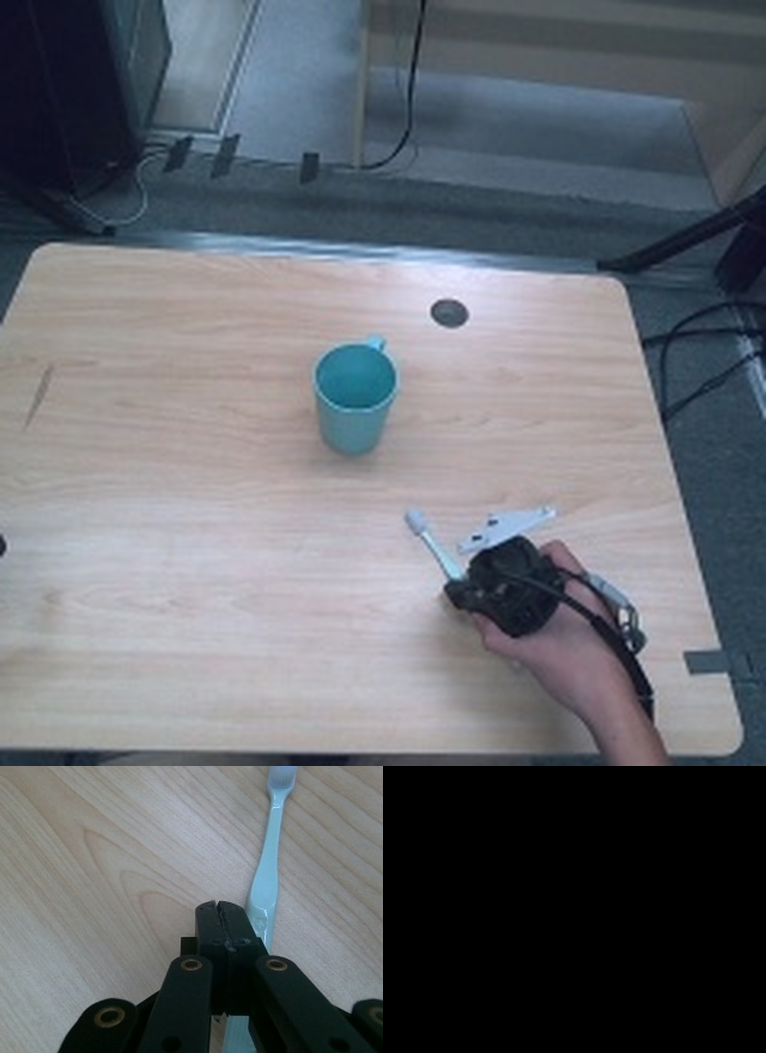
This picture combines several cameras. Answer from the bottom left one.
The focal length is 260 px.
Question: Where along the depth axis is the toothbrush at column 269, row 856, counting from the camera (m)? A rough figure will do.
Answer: 0.12 m.

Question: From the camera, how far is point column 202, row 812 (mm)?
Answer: Somewhere near 126 mm.

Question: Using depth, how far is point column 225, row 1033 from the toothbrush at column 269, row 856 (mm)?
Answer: About 76 mm.

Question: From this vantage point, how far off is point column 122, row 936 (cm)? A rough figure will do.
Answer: Depth: 12 cm.

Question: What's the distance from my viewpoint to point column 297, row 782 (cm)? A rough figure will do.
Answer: Roughly 12 cm.

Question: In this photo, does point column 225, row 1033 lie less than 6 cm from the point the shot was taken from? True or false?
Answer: false

